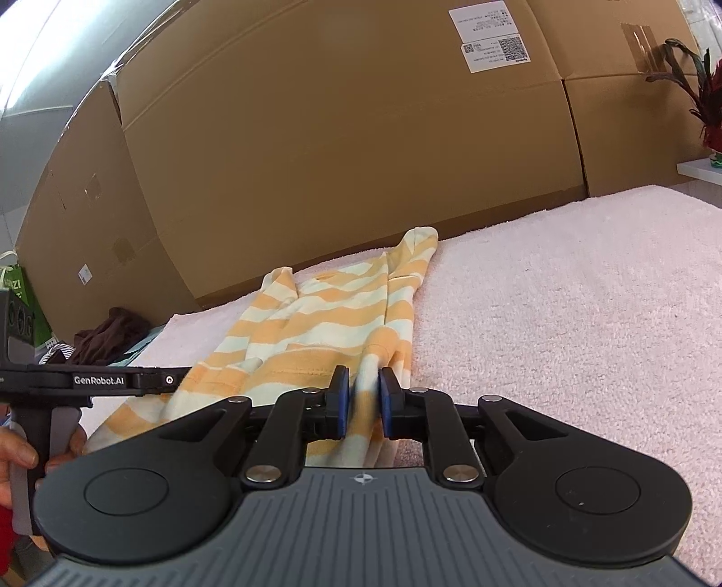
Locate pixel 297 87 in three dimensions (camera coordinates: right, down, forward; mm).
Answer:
(-87, -269, 368)

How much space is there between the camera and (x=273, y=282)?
1.307ft

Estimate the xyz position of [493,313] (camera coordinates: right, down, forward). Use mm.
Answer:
(82, 11, 206)

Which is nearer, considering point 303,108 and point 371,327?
point 371,327

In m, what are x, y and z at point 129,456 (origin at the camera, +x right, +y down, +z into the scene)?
(-0.049, 0.034, 0.052)

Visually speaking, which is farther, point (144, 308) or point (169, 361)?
point (144, 308)

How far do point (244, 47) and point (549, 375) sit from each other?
50.5 centimetres

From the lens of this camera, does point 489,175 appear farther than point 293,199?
No

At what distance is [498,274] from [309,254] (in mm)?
300

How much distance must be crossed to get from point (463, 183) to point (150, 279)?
637 millimetres

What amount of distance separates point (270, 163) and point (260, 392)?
0.361 metres

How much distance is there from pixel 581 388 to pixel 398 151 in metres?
0.349

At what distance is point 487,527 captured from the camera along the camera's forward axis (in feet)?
0.138

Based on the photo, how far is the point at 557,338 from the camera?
15.6 centimetres

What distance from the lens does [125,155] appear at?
0.491 meters

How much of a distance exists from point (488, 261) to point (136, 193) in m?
0.634

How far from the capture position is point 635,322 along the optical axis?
0.134m

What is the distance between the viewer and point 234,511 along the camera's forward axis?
0.047 meters

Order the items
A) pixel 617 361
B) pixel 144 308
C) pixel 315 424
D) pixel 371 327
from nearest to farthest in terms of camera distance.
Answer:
pixel 315 424
pixel 617 361
pixel 371 327
pixel 144 308

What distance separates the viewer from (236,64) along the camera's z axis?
1.189 feet

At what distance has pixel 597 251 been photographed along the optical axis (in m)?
0.215

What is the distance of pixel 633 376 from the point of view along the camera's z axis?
0.354 feet

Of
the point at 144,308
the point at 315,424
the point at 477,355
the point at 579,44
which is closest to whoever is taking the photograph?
the point at 315,424
